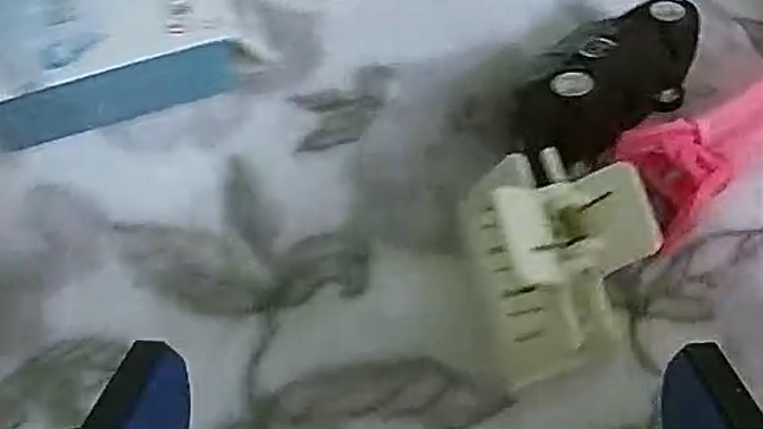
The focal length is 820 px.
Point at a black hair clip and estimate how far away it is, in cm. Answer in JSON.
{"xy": [604, 76], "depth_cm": 21.3}
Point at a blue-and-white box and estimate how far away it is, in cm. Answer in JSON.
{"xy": [107, 49], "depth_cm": 20.0}
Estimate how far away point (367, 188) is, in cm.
22.0
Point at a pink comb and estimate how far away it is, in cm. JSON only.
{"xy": [730, 122], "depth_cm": 22.4}
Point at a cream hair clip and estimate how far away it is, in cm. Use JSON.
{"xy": [551, 268], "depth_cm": 17.2}
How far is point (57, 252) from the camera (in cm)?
19.8
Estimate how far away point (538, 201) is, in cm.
17.6
